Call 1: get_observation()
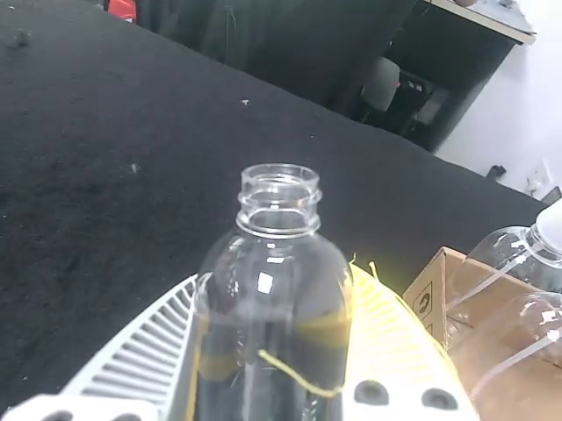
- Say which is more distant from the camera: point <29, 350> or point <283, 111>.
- Point <283, 111>.
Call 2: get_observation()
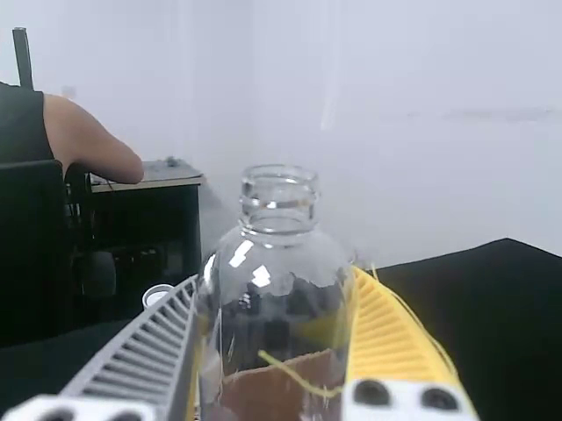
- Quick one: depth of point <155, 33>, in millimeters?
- 1899 millimeters.
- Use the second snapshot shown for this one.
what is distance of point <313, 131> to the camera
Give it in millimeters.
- 1275 millimeters.
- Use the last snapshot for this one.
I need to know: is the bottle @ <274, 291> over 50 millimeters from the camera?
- Yes.
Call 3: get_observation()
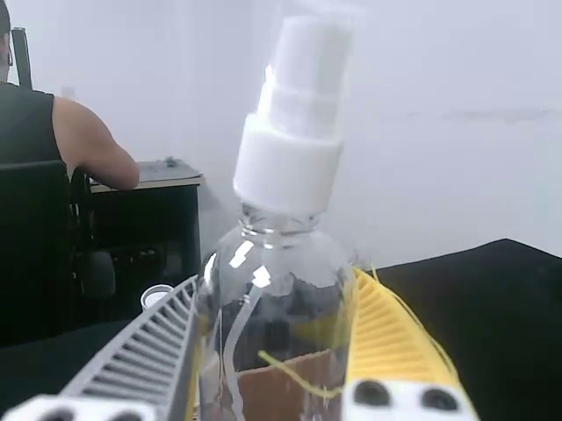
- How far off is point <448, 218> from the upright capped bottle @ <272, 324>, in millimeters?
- 827 millimeters.
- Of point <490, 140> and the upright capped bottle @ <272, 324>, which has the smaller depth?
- The upright capped bottle @ <272, 324>.
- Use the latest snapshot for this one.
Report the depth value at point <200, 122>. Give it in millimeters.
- 1909 millimeters.
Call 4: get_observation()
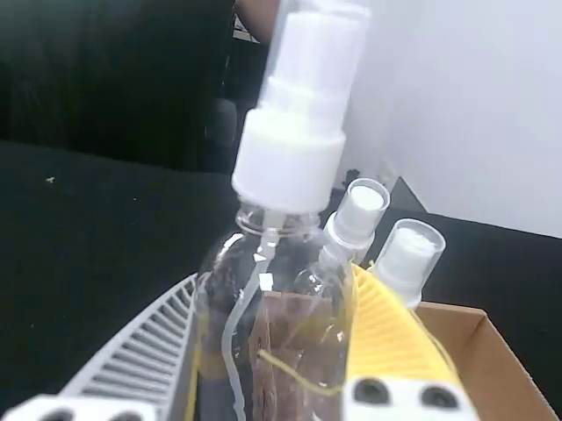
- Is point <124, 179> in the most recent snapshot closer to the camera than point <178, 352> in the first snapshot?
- No.
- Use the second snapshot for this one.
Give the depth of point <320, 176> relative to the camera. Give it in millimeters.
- 1262 millimeters.
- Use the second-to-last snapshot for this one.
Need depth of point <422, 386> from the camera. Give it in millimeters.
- 76 millimeters.
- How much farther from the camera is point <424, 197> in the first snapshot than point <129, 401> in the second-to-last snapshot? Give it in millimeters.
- 288 millimeters.
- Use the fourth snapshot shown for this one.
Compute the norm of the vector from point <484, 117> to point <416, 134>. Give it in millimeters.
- 325 millimeters.
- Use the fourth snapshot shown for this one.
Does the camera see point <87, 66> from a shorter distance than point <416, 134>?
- Yes.
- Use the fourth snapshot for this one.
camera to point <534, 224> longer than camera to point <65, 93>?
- Yes.
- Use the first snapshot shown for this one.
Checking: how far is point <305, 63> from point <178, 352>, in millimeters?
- 606 millimeters.
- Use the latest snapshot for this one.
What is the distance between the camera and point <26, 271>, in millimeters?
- 283 millimeters.
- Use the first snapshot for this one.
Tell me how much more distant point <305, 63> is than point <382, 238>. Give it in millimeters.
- 325 millimeters.
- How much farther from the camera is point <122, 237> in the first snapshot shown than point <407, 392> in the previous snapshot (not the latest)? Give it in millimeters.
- 172 millimeters.
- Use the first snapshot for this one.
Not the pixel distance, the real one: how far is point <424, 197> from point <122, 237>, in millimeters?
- 261 millimeters.
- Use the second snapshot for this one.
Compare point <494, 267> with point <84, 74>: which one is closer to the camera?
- Point <494, 267>.
